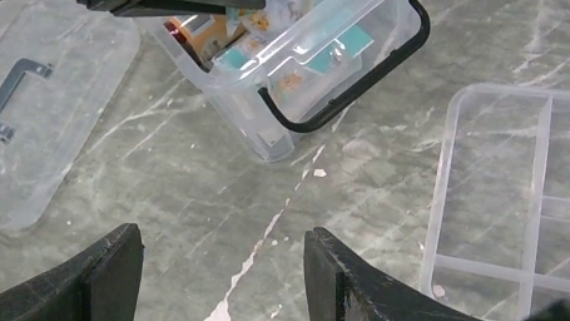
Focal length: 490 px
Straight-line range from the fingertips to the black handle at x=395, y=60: 19.1 cm.
